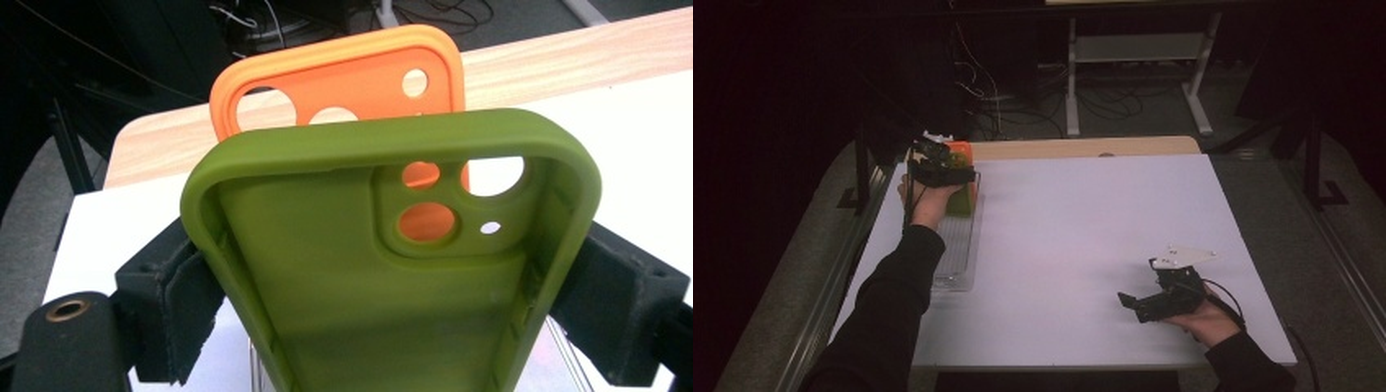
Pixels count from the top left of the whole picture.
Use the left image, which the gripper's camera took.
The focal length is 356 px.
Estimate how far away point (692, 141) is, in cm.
22.9
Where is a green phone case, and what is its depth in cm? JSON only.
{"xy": [385, 276], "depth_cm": 8.5}
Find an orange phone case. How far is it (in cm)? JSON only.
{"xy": [344, 77], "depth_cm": 10.0}
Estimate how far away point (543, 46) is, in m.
0.327
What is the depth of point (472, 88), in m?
0.308
